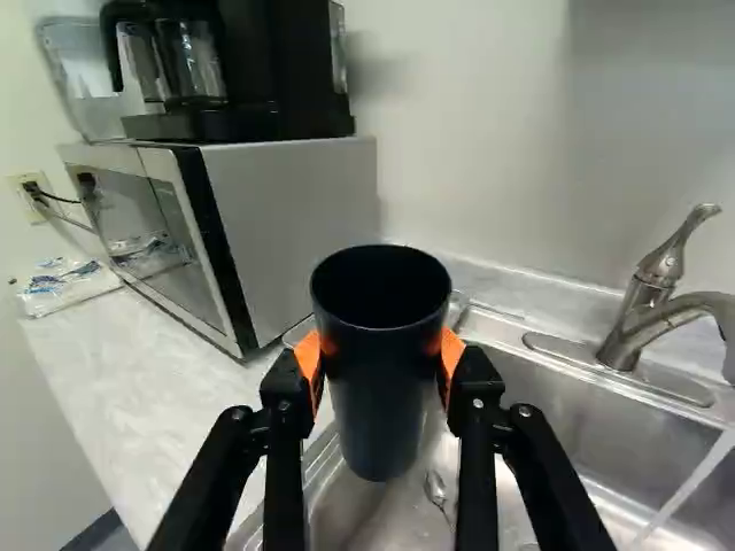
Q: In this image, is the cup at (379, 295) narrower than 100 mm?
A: yep
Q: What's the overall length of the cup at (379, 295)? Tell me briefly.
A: I'd guess 172 mm.
